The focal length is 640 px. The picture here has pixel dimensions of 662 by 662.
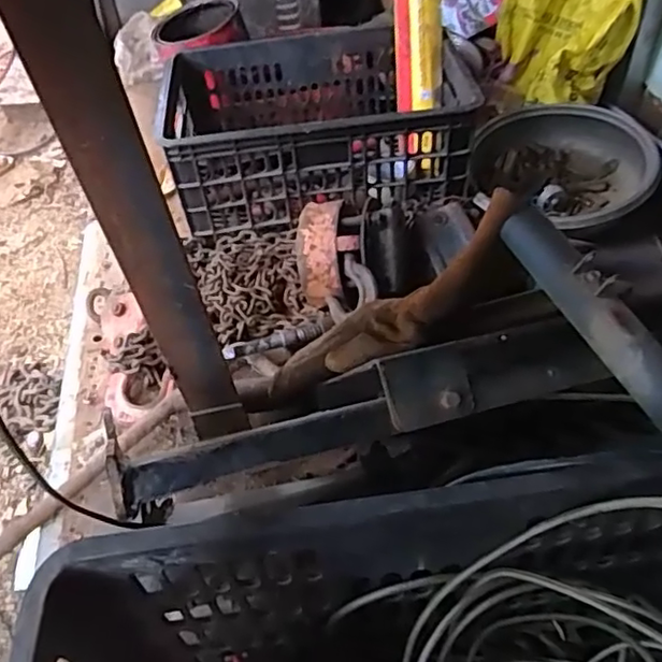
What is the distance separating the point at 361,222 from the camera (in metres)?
0.755

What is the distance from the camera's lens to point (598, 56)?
1056mm

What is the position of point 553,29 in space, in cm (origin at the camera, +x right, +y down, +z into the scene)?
(37.7, -50.9, 107.9)

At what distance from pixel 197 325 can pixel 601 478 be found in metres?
0.331

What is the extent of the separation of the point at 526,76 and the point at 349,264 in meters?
0.599

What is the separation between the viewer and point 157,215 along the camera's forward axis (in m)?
0.463

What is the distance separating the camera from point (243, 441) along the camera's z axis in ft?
1.498

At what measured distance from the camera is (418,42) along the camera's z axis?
948mm

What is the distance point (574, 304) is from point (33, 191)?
4.252ft

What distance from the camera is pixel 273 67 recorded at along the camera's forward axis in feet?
3.479

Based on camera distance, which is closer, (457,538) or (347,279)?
(457,538)

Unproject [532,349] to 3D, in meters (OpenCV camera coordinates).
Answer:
(0.174, 0.016, 0.552)

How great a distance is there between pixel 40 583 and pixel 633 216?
961mm

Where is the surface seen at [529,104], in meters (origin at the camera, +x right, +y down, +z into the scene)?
(0.334, -0.381, 1.077)

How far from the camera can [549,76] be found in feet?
3.550

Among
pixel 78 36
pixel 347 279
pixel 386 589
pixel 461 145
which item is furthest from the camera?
pixel 461 145

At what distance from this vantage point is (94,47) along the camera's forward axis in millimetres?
370

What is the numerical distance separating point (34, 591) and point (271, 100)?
0.906 meters

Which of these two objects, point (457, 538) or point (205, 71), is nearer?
point (457, 538)

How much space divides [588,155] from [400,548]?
87.2 centimetres

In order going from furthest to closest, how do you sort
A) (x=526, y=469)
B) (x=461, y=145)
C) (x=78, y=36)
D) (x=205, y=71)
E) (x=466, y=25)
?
(x=466, y=25), (x=205, y=71), (x=461, y=145), (x=526, y=469), (x=78, y=36)

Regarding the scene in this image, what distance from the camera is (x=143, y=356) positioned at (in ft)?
2.686

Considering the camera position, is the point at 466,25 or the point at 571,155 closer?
the point at 571,155
